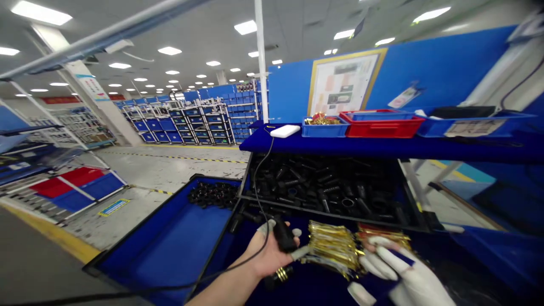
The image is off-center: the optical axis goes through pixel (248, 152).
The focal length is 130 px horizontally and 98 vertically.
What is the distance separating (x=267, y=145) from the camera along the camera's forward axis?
681 mm

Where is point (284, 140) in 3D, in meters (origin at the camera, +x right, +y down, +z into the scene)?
(0.184, -0.082, 0.684)

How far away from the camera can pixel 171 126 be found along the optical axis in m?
4.45

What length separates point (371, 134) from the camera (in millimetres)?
445

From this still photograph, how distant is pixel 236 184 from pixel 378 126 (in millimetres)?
745

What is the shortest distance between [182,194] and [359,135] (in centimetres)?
96.4

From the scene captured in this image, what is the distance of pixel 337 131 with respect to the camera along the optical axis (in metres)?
0.46

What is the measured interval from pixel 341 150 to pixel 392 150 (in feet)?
0.56

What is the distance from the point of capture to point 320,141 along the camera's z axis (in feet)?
2.04

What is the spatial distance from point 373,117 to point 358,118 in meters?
0.04

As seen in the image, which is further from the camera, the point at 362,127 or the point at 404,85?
the point at 404,85

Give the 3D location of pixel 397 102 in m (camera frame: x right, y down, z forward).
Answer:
(0.640, -0.282, 0.566)

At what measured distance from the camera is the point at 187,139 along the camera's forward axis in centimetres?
455.0

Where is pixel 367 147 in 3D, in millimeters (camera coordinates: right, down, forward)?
(498, -27, 555)

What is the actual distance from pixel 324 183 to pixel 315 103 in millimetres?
513

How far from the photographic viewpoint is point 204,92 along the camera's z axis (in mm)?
5089

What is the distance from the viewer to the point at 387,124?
0.40m

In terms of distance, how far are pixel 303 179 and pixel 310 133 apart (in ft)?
0.88

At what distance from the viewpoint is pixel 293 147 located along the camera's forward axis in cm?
66.9
